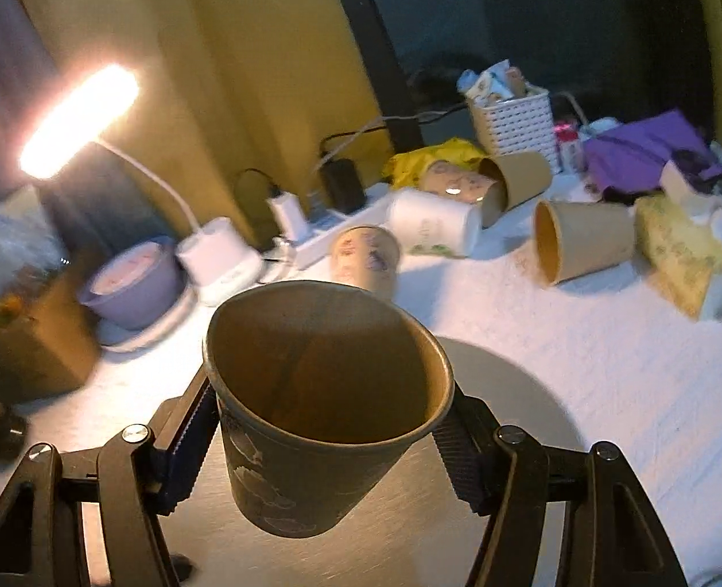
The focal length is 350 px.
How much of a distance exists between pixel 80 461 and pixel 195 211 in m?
0.46

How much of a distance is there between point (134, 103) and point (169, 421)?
0.43m

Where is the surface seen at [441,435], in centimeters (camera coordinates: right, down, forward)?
(2.5, 4.3, 10.0)

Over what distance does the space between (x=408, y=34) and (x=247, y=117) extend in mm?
297

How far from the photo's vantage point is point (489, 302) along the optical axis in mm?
301

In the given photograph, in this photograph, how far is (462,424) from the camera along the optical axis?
0.09 m

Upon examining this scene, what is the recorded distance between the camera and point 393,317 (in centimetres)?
12.0

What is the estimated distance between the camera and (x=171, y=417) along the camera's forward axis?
0.260 ft

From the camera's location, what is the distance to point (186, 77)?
347 mm

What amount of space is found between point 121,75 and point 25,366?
0.42 m

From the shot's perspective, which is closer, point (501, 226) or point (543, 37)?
point (501, 226)

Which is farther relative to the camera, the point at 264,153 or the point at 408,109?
the point at 408,109

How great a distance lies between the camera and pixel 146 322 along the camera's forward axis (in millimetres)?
423

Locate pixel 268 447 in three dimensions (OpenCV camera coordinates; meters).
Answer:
(-0.021, 0.036, 0.075)

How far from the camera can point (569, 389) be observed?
0.683ft

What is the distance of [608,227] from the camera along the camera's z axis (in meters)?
0.24

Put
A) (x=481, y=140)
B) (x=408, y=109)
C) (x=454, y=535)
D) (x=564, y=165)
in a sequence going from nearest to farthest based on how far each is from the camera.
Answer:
(x=454, y=535)
(x=564, y=165)
(x=481, y=140)
(x=408, y=109)

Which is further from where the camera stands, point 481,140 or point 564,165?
point 481,140

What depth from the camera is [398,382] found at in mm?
120

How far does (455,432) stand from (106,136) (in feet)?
1.59

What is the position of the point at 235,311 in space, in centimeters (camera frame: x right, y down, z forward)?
(-4.0, 0.6, 10.9)

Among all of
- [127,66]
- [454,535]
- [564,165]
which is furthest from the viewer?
[564,165]

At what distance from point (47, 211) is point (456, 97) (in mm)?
736
